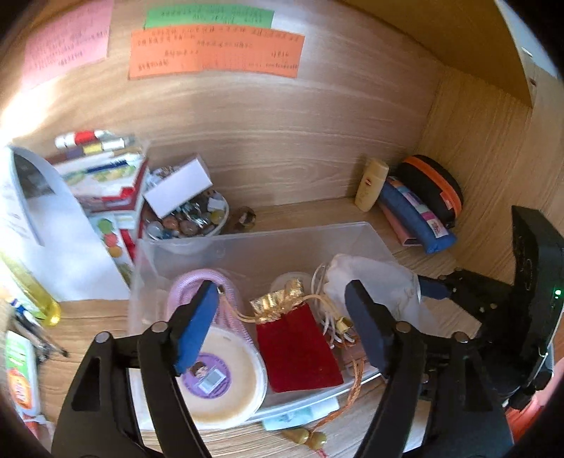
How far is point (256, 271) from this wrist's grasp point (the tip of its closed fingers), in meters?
0.119

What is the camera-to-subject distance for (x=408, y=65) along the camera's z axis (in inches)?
9.82

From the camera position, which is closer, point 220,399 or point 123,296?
point 220,399

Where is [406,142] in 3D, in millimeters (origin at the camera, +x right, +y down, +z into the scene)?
(262, -180, 374)

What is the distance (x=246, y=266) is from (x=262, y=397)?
0.152 meters

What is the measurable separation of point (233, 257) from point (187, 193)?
0.083m

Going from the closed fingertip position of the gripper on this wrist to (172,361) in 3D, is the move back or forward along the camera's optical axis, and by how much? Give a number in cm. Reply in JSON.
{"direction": "back", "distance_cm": 6.9}

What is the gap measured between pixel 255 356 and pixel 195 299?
0.161 feet

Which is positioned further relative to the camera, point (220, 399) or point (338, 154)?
point (338, 154)

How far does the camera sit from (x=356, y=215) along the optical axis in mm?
383

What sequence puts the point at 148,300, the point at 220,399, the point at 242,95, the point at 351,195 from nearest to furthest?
the point at 220,399
the point at 148,300
the point at 242,95
the point at 351,195

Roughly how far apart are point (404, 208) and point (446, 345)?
0.316m

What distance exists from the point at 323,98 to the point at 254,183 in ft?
0.540

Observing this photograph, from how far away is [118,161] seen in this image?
149 millimetres

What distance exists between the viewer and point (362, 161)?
375mm

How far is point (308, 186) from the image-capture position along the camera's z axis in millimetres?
370

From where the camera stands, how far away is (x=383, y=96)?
287mm

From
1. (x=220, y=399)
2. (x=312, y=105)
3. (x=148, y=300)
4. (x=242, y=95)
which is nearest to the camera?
(x=220, y=399)

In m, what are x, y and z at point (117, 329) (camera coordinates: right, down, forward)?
(-0.180, 0.112, 0.166)

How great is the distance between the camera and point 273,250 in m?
0.229

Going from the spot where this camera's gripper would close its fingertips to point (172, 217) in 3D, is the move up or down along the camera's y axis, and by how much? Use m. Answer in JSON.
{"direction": "up", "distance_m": 0.046}

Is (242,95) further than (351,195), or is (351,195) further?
(351,195)

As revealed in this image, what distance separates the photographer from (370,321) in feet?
0.266

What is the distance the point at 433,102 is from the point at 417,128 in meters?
0.074

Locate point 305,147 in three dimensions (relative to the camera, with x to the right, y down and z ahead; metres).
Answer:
(0.036, -0.123, 0.313)

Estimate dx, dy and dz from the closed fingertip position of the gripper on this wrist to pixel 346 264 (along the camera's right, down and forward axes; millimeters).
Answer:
(47, -8, 19)

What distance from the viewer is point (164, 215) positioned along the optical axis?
210 millimetres
